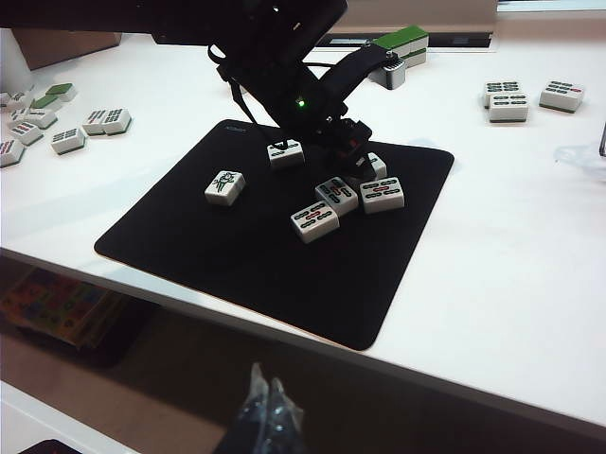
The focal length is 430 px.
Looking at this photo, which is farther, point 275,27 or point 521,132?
point 521,132

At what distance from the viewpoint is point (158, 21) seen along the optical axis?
12.59 inches

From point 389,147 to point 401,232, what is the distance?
150mm

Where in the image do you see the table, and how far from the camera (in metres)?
[502, 285], 0.395 metres

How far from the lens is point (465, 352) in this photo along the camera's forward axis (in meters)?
0.358

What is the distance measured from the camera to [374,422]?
1.108 m

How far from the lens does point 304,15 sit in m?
0.358

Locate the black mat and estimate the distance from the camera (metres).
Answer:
(285, 274), 0.446 metres

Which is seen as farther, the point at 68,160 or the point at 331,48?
the point at 331,48

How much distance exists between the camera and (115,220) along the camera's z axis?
0.559 m

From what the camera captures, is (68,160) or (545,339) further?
(68,160)

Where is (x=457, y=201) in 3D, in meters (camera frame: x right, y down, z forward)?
(0.165, -0.026, 0.477)

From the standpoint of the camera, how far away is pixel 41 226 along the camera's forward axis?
0.579m

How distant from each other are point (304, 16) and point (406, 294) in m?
0.262

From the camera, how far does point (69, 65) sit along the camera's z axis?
972mm

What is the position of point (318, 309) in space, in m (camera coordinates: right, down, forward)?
(0.010, 0.080, 0.409)

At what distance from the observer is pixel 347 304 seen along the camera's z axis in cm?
40.7

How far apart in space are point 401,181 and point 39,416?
44.3 cm

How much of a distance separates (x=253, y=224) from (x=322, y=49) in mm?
454
